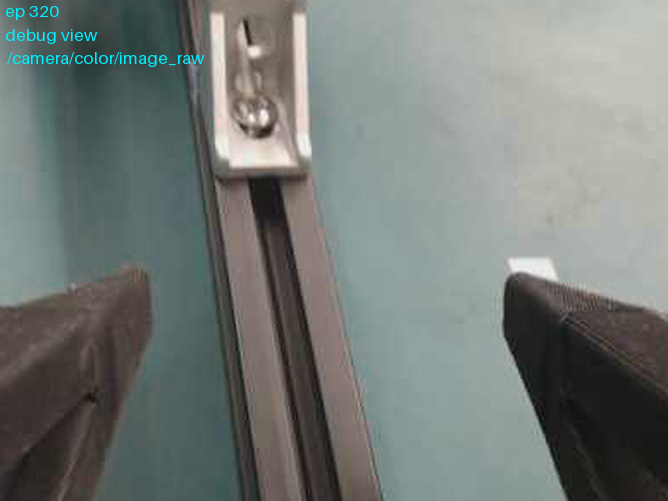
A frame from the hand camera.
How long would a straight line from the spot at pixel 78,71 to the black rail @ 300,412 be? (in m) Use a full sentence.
The straight-line distance between the spot at pixel 78,71 and the black rail @ 300,412 is 0.132 meters.
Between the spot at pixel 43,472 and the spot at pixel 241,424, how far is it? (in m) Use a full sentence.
The estimated distance from the spot at pixel 43,472 to the spot at pixel 241,424 is 0.057 meters.
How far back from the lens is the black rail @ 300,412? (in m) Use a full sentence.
From the viewpoint of this photo, the black rail @ 300,412 is 0.184 meters away.
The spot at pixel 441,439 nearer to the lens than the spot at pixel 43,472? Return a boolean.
False
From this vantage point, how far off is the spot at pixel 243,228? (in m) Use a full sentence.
In camera coordinates, the spot at pixel 243,228 has a depth of 0.205 meters.
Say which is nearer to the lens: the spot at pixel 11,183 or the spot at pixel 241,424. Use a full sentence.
The spot at pixel 11,183 and the spot at pixel 241,424 differ in depth, and the closer of them is the spot at pixel 241,424.
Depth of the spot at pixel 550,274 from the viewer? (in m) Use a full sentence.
The distance from the camera to the spot at pixel 550,274 is 0.260 meters.
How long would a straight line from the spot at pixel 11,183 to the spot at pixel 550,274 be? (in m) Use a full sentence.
The real-world distance between the spot at pixel 11,183 and the spot at pixel 550,274 is approximately 0.127 meters.
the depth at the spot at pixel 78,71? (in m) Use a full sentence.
Seen from the camera, the spot at pixel 78,71 lies at a depth of 0.277 meters.
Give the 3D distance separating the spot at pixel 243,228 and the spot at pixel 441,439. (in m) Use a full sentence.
As the crow flies, the spot at pixel 243,228 to the spot at pixel 441,439 is 0.061 meters.
